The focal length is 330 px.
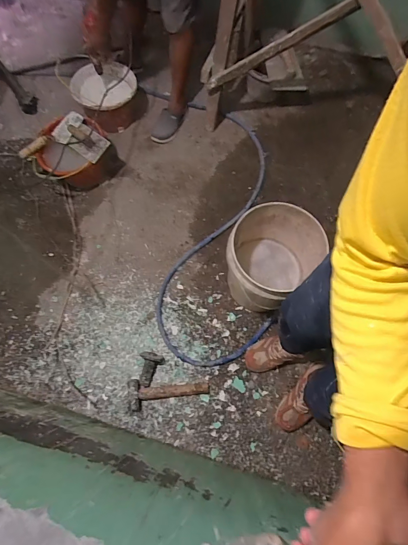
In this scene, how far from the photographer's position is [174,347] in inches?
49.01

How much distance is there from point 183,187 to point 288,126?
23.48 inches

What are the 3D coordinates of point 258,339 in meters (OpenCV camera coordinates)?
(0.213, 0.259, 1.259)

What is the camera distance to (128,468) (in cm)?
79.2

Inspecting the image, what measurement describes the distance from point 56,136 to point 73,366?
0.911 m

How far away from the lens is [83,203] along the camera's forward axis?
1415mm

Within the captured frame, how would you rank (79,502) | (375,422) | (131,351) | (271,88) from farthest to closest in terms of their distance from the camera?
(271,88) → (131,351) → (79,502) → (375,422)

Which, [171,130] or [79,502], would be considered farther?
[171,130]

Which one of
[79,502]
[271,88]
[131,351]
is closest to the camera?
[79,502]

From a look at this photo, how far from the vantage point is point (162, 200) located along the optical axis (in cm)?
144.7

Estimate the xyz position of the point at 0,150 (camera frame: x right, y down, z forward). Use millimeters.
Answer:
(-919, -550, 1471)

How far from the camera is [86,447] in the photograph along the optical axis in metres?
0.851

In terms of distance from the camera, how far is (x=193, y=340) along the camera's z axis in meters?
1.262

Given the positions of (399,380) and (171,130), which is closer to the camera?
(399,380)

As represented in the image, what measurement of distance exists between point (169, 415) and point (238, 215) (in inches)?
32.83

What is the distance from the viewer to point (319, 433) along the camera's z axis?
116.5cm

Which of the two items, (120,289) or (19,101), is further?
(19,101)

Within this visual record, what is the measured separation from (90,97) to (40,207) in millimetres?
518

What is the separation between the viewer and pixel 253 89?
1.501 meters

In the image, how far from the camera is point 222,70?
4.193ft

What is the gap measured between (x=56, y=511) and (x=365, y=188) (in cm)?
61.2

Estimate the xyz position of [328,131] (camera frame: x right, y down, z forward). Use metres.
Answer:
(0.589, -0.666, 1.540)

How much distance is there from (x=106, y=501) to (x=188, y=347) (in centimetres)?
68.9
